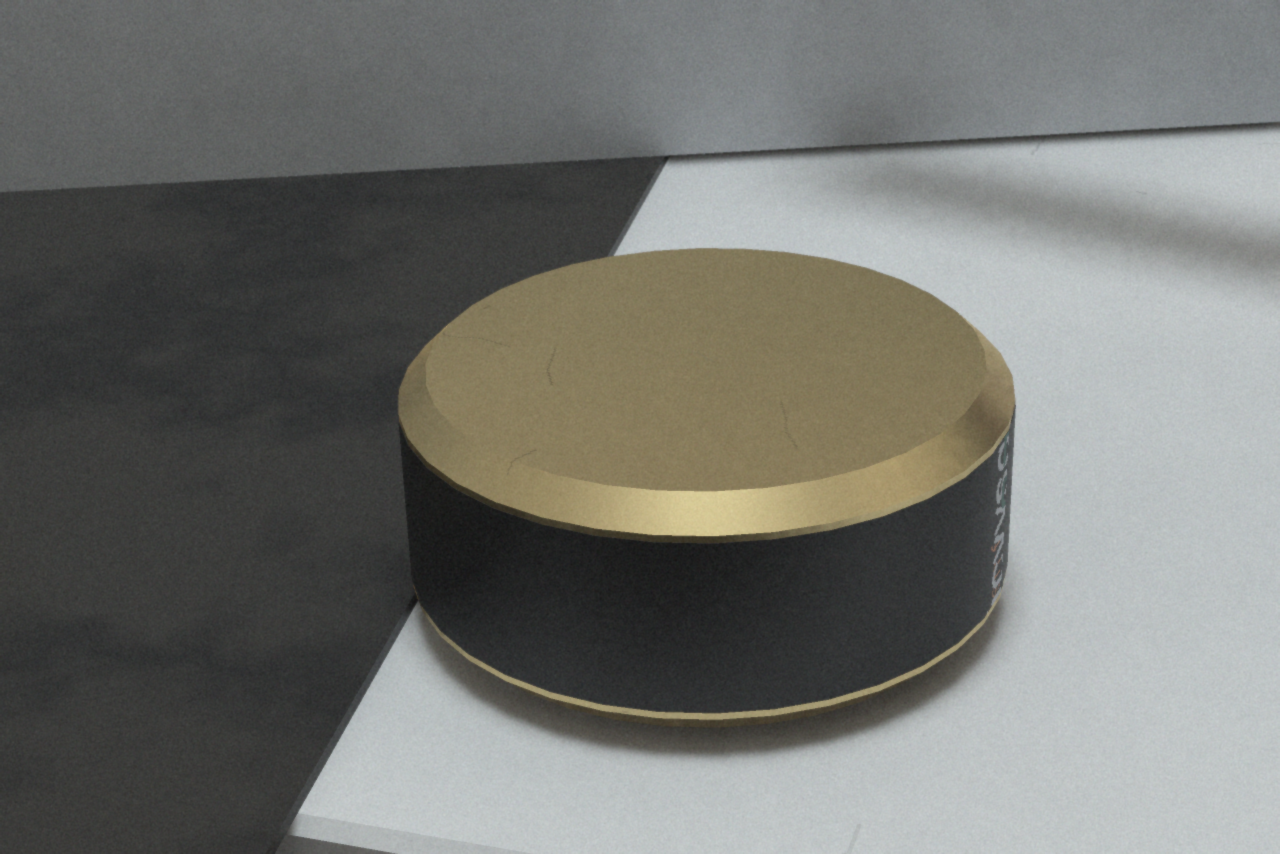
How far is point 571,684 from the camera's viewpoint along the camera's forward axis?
0.30m

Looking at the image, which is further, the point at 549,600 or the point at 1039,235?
the point at 1039,235

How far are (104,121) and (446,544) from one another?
0.20m

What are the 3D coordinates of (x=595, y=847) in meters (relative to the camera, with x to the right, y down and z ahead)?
(-0.005, 0.051, 0.284)

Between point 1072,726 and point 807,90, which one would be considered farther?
point 807,90

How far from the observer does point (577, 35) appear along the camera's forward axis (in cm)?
47.6

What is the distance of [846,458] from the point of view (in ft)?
0.96

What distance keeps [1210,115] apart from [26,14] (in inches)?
9.71

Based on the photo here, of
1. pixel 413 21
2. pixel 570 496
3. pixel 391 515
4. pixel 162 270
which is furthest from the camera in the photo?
pixel 413 21

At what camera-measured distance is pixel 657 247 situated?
450 mm

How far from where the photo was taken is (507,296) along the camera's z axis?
340 millimetres

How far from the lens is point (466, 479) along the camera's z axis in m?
0.30

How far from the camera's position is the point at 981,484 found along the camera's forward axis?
30.2 cm

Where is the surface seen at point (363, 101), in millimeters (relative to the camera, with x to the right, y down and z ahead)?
(-57, -67, 478)

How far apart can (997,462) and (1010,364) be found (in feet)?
0.32

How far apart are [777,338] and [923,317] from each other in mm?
22

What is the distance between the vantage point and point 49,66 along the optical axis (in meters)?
0.47
